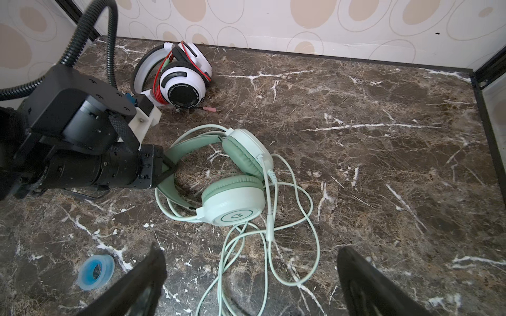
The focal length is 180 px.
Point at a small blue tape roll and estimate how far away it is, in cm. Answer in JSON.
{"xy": [88, 282], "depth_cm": 30.3}
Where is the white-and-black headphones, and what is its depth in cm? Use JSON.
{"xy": [185, 74], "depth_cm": 37.3}
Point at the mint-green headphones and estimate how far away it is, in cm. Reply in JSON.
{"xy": [232, 198], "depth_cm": 22.4}
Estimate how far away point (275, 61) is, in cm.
48.6
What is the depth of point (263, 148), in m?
0.271
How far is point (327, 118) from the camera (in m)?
0.397
